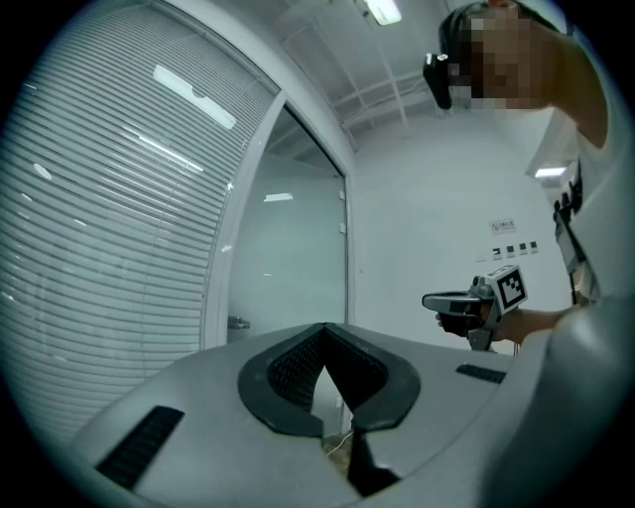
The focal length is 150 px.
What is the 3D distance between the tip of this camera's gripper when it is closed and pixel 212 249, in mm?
382

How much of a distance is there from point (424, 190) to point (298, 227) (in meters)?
1.245

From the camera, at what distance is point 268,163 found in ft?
1.920

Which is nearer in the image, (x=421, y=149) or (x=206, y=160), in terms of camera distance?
(x=206, y=160)

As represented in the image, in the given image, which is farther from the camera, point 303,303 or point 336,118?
point 336,118

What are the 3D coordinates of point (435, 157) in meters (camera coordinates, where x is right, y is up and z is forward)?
(1.195, 1.003, 1.158)

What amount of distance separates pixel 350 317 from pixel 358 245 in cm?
61.1

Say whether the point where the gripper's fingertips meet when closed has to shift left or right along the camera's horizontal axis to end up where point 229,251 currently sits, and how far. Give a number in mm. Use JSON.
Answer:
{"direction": "left", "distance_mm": 256}

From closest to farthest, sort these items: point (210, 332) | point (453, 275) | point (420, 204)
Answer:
point (210, 332), point (453, 275), point (420, 204)

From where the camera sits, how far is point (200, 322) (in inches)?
11.70

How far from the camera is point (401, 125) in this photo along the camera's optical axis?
1466mm

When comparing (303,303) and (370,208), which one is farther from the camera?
(370,208)

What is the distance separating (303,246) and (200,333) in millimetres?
540

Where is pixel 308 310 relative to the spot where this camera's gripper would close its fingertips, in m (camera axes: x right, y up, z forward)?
(-0.062, -0.217, 0.589)

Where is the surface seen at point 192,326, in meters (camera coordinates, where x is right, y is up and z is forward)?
(-0.308, -0.178, 0.281)

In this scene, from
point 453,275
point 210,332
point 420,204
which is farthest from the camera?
point 420,204

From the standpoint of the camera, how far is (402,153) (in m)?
1.370

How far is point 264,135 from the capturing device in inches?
19.99

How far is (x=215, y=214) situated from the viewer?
1.190ft

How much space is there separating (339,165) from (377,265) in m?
0.953

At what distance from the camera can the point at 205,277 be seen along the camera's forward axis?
0.328 metres

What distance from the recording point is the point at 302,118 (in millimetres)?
777

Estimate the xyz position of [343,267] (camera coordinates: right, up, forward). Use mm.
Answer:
(179, -97, 1081)

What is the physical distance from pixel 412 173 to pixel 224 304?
1768mm

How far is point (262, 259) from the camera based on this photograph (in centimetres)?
51.5

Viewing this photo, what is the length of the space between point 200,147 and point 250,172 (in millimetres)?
179

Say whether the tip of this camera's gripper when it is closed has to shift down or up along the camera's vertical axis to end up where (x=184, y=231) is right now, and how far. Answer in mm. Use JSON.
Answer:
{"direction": "up", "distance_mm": 108}
